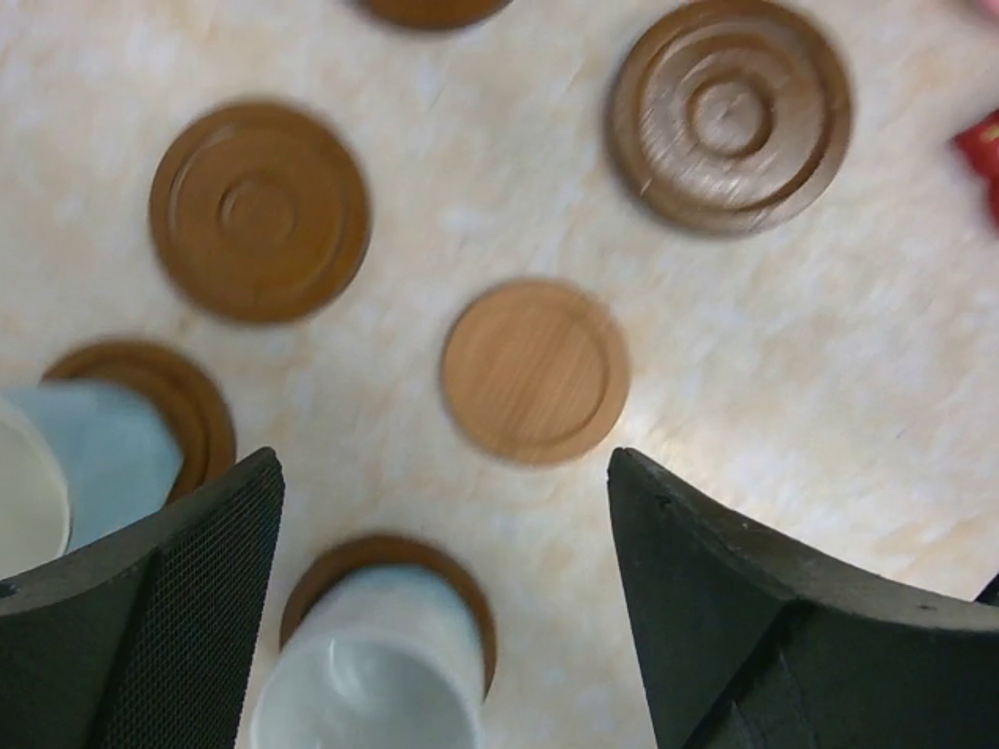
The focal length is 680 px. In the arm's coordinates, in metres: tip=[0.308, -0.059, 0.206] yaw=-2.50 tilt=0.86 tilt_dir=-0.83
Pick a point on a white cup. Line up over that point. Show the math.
White cup: pixel (389, 631)
Where the gripper would land: (489, 412)
Error right in the picture ≈ -0.033 m
Error up in the picture ≈ -0.079 m
Picture right, in the arm's axes = (cos(yaw), sin(yaw)) = (cos(-2.50), sin(-2.50)) = (-0.801, -0.598)
Picture up, in the arm's axes = (-sin(yaw), cos(yaw)) = (0.598, -0.801)
Move = error right × picture right + error up × picture up = -0.033 × (-0.801, -0.598) + (-0.079) × (0.598, -0.801) = (-0.021, 0.083) m
New position = tip + move = (0.308, -0.059) + (-0.021, 0.083) = (0.287, 0.024) m
Distance to move = √((-0.021)² + 0.083²) = 0.086 m
Lined up already (within 0.02 m)? 0.086 ≥ 0.02, so no
